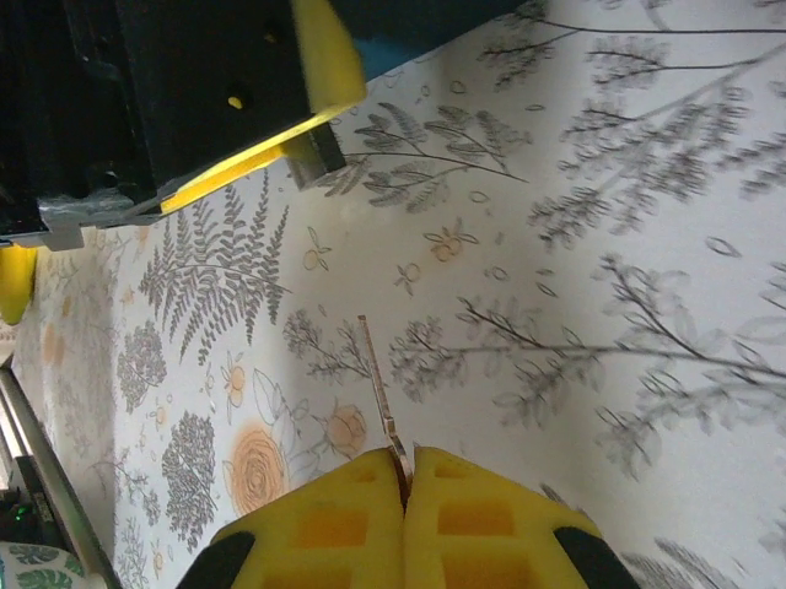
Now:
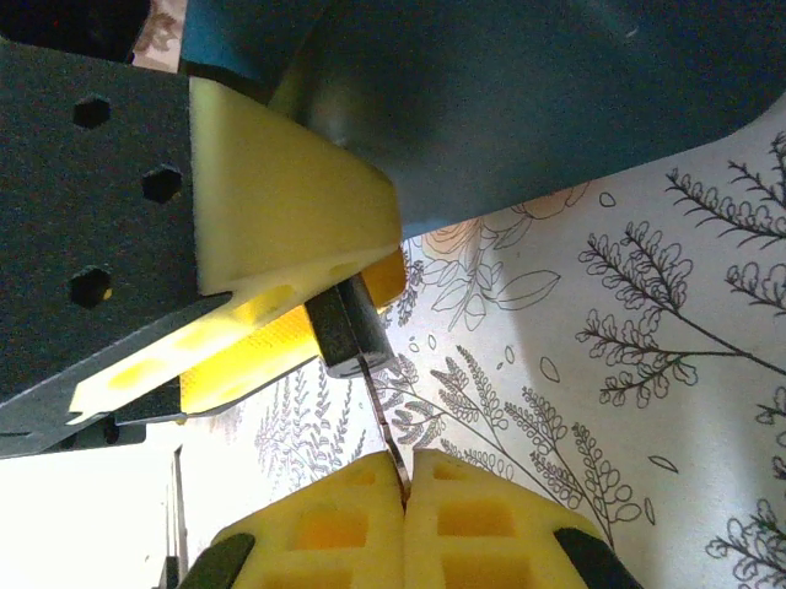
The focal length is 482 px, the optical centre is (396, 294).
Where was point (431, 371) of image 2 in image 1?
[355, 131]
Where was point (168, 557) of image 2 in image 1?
[19, 457]
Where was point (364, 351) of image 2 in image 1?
moved
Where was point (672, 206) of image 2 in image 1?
out of view
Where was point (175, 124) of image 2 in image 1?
out of view
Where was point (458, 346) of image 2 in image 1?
[380, 103]
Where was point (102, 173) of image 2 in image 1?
out of view
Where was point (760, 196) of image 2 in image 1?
out of view
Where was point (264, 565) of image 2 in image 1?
on the gripper
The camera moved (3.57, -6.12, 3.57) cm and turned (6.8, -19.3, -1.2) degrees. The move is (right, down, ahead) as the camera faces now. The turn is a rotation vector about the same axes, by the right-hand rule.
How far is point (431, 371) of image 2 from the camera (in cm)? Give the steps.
Match in image 1: (355, 131)
Lens distortion: small
With the camera's turn undone = (355, 131) rotated by (-6.8, 19.3, 1.2) degrees = (522, 190)
Disparity in y = 190 − 371 = -181 px
Pixels from centre = 190 − 294 = -104 px
Depth = (focal length × move down − pixels from centre × move ahead) ÷ disparity = (482 × (-6.12) − (-104) × 3.57) ÷ (-181) = (-2949.84 − (-371.28)) ÷ (-181) = -2578.56 ÷ (-181) = 14.2 cm
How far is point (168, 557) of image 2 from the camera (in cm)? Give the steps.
Match in image 1: (19, 457)
Lens distortion: small
With the camera's turn undone = (19, 457) rotated by (-6.8, 19.3, 1.2) degrees = (220, 483)
Disparity in y = 483 − 557 = -74 px
Pixels from centre = 483 − 294 = 189 px
Depth = (focal length × move down − pixels from centre × move ahead) ÷ disparity = (482 × (-6.12) − 189 × 3.57) ÷ (-74) = (-2949.84 − 674.73) ÷ (-74) = -3624.57 ÷ (-74) = 49.0 cm
